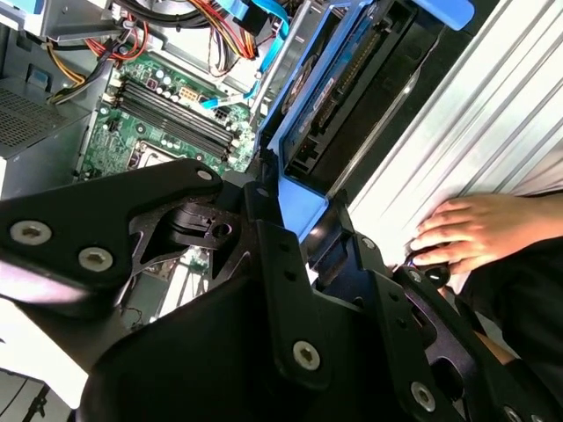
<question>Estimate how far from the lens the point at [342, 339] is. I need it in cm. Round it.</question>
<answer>8 centimeters</answer>
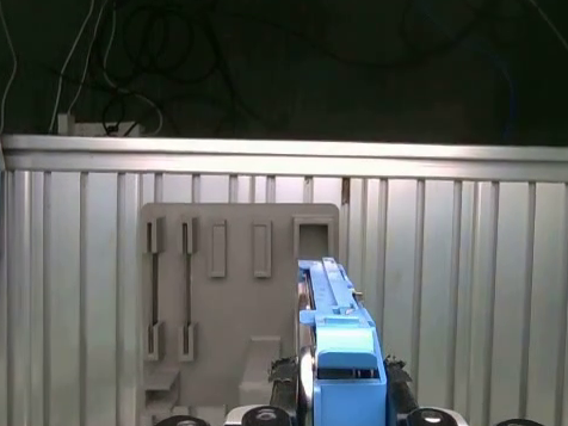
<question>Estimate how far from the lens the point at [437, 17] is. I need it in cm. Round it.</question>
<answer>128 centimeters</answer>
